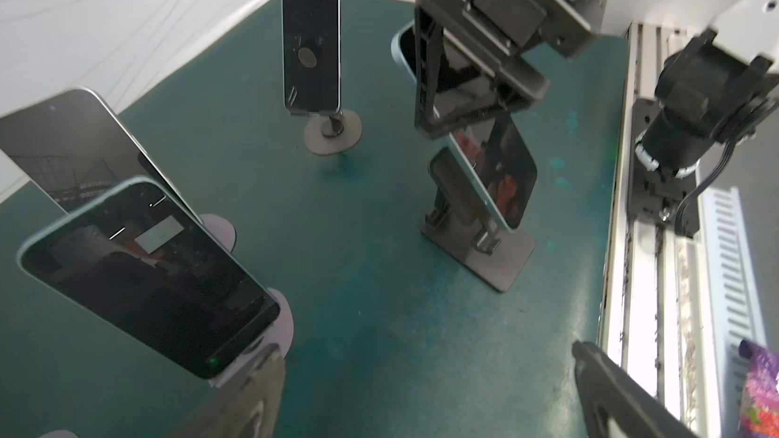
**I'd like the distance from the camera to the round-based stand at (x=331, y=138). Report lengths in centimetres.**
44.0 cm.

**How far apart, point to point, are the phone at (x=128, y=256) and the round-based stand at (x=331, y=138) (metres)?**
0.272 m.

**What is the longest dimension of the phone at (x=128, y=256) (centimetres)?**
14.0 cm.

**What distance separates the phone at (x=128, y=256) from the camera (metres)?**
0.191 m.

